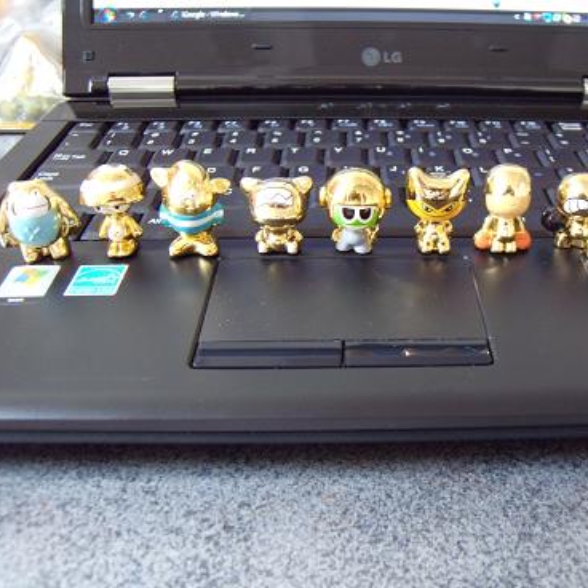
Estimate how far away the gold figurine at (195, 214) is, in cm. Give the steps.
Edges: (190, 160), (190, 253)
True span ≈ 3.2 cm
Apparent span = 253 - 160 = 93 px
Focal length ≈ 630 px
Depth = focal length * true span / apparent span = 630 * 3.2 / 93 = 21.7 cm
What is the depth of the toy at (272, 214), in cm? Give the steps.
Edges: (276, 177), (276, 252)
True span ≈ 2.6 cm
Apparent span = 252 - 177 = 75 px
Depth = focal length * true span / apparent span = 630 * 2.6 / 75 = 21.8 cm
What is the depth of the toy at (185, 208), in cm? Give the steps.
Edges: (189, 160), (189, 253)
True span ≈ 3.2 cm
Apparent span = 253 - 160 = 93 px
Depth = focal length * true span / apparent span = 630 * 3.2 / 93 = 21.7 cm
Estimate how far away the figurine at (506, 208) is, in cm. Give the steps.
Edges: (503, 163), (502, 253)
True span ≈ 3.1 cm
Apparent span = sqrt((503 - 502)^2 + (253 - 163)^2) = 90 px
Depth = focal length * true span / apparent span = 630 * 3.1 / 90 = 21.7 cm
